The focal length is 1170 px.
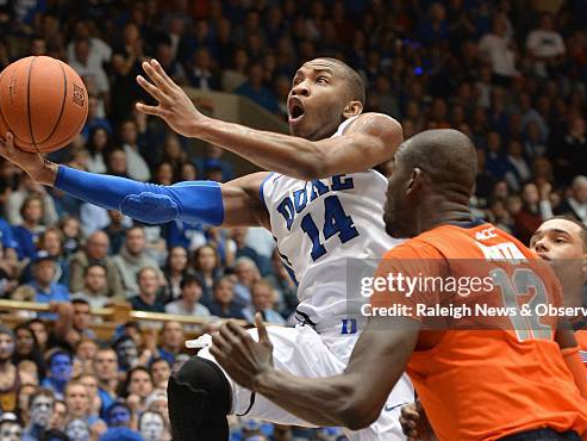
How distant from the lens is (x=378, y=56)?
1344 centimetres

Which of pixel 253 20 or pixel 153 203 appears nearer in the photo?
pixel 153 203

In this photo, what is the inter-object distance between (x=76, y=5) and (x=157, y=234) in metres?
3.08

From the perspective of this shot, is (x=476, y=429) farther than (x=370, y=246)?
No

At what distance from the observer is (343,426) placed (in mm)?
2847

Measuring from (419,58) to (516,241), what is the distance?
1096cm

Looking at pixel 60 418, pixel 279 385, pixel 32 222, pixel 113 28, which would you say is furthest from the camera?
pixel 113 28

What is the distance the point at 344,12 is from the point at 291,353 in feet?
33.8

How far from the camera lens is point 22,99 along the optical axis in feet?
14.5

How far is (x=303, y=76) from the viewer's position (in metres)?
4.80

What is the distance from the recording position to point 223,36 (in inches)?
482

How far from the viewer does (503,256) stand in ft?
10.3

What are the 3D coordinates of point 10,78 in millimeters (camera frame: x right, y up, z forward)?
(-1084, 544, 4469)

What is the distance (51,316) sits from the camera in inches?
316

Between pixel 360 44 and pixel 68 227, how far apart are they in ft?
18.5

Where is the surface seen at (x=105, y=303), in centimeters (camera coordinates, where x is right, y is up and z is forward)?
(-138, -60, 855)

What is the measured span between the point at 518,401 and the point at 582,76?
12252 millimetres

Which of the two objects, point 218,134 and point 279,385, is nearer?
point 279,385

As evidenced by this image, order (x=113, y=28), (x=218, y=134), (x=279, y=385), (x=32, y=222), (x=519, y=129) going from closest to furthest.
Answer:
(x=279, y=385) → (x=218, y=134) → (x=32, y=222) → (x=113, y=28) → (x=519, y=129)

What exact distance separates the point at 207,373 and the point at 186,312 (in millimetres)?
5140

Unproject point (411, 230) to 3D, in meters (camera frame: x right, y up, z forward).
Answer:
(0.33, -0.03, 3.26)

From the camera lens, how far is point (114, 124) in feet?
34.6

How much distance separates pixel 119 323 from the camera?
8.32 metres
